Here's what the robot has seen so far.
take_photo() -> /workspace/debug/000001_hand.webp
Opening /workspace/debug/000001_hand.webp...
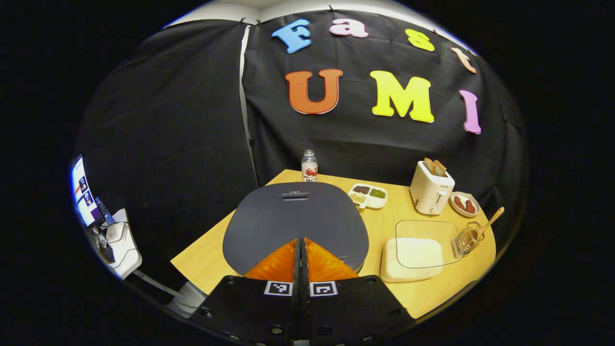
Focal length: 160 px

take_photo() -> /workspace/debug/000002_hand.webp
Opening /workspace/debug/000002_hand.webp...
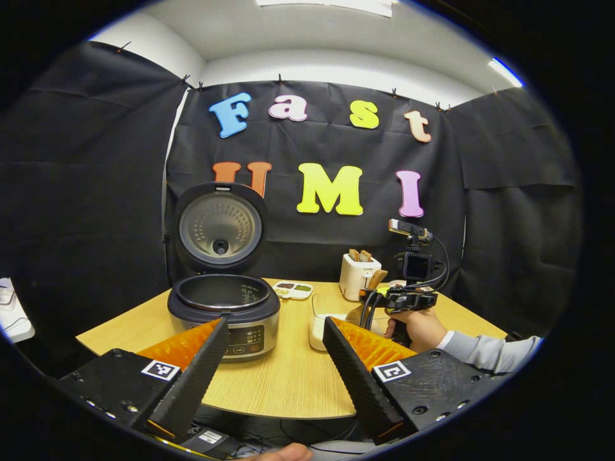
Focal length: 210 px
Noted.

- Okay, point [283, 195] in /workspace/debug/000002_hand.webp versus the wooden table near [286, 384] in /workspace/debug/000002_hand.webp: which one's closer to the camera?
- The closer one is the wooden table near [286, 384] in /workspace/debug/000002_hand.webp.
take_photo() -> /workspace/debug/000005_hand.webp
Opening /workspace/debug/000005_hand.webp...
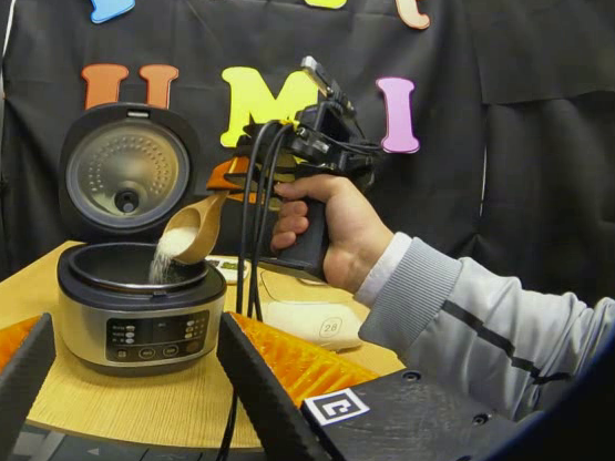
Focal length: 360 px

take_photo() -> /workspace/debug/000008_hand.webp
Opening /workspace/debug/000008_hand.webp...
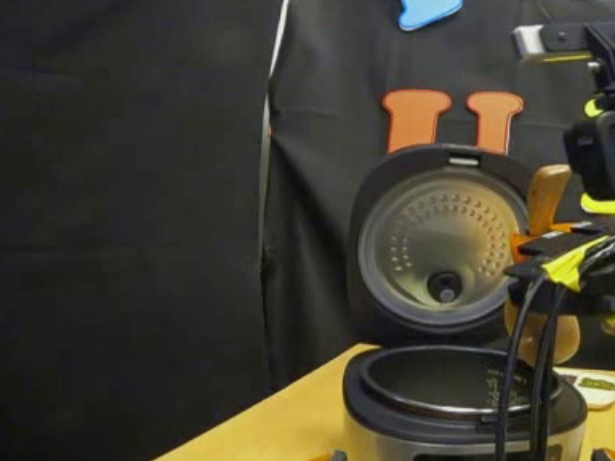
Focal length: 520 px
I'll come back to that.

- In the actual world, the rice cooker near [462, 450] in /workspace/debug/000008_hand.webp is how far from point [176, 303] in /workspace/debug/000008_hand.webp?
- That's roughly 79.5 cm.
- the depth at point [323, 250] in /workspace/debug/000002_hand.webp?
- Looks like 97.2 cm.
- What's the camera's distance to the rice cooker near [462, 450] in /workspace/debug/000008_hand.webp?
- That's 34.1 cm.
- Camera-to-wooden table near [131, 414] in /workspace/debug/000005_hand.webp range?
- Around 32.1 cm.
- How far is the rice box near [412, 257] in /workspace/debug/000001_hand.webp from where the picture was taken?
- Its depth is about 22.8 cm.
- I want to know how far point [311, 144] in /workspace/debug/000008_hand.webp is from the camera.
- Approximately 113.7 cm.
